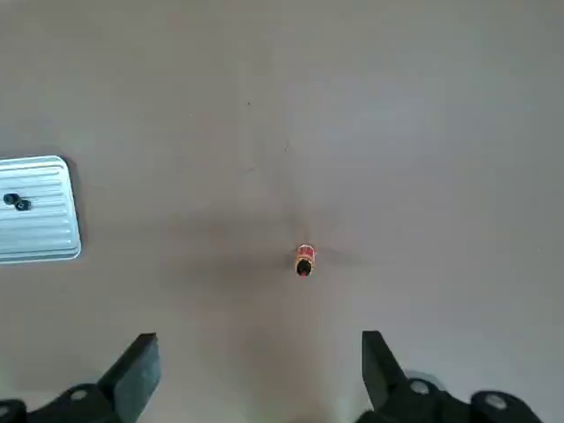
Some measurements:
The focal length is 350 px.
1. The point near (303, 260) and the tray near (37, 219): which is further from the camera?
tray
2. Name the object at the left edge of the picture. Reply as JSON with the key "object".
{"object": "white ridged tray"}
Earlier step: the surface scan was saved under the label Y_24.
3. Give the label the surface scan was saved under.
Y_24
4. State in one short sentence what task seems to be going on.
The gripper seems to be getting ready to pick up the small red item from the surface.
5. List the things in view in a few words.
Ridged tray, small dark items on it, small red object, black gripper fingers, plain surface
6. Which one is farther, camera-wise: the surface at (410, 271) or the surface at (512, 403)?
surface at (410, 271)
